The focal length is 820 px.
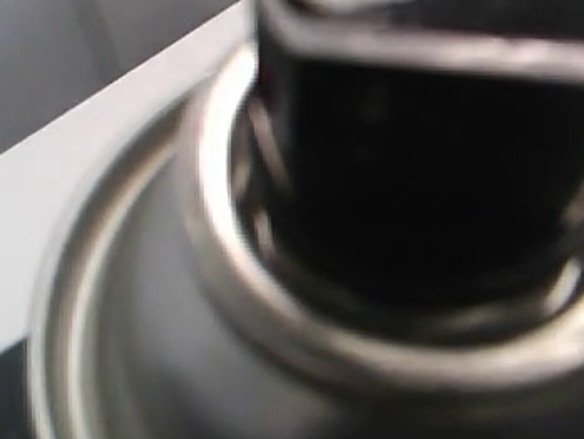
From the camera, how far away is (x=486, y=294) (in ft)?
0.222

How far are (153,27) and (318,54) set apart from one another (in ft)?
2.159

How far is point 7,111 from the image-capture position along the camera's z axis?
2.205ft

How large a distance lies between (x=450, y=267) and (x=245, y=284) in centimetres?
1.7

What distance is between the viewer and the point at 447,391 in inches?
2.56

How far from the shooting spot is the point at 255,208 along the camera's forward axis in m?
0.072

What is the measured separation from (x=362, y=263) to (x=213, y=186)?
0.57 inches

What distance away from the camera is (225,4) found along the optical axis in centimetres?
69.2

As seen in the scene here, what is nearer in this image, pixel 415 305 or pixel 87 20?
pixel 415 305

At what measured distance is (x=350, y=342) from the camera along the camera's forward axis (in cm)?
6.7

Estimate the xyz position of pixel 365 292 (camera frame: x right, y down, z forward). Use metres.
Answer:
(0.006, 0.006, 0.069)

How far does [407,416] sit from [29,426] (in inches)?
1.30

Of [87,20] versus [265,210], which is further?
[87,20]

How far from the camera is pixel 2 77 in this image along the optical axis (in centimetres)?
65.3

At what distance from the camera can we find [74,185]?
1.457 ft

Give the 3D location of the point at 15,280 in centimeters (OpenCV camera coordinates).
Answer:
(-13.0, 2.7, 41.8)

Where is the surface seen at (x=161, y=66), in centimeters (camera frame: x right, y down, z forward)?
(-7.6, -9.0, 48.6)

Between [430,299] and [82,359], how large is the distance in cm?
3.3

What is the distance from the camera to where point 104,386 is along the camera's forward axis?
3.10 inches

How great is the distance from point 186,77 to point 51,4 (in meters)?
0.223
